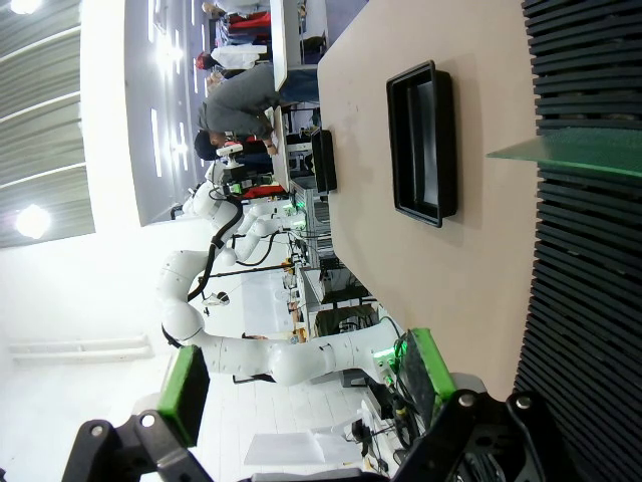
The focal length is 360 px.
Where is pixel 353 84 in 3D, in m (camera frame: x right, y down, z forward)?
(0.064, -0.342, 0.706)

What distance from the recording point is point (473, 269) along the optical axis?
389 millimetres

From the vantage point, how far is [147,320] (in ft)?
13.55

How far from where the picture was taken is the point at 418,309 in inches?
22.03

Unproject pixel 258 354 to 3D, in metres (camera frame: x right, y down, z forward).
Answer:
(-0.179, 0.292, 0.965)

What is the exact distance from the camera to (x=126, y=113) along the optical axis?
11.491 feet

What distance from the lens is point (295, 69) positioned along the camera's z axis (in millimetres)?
1863

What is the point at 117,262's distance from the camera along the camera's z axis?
3879 millimetres

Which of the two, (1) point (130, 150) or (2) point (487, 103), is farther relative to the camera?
(1) point (130, 150)

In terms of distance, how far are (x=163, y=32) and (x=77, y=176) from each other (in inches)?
114.63

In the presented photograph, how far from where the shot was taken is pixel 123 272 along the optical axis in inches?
154.51

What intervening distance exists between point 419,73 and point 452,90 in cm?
4.9

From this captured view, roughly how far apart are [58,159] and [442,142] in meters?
4.47

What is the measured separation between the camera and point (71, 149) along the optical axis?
337.1 cm

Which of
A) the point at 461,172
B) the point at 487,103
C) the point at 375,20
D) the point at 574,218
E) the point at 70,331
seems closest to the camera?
the point at 574,218

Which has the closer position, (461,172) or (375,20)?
(461,172)

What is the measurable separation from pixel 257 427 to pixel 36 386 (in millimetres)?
3001

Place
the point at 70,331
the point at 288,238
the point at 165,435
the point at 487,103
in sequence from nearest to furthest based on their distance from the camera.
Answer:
the point at 165,435, the point at 487,103, the point at 288,238, the point at 70,331

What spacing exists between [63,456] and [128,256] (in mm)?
2414

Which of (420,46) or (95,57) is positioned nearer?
(420,46)

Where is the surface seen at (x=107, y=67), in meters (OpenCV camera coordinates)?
(-2.443, -2.057, 3.262)

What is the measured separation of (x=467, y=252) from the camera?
398 millimetres

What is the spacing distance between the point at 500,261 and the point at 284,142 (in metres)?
2.29
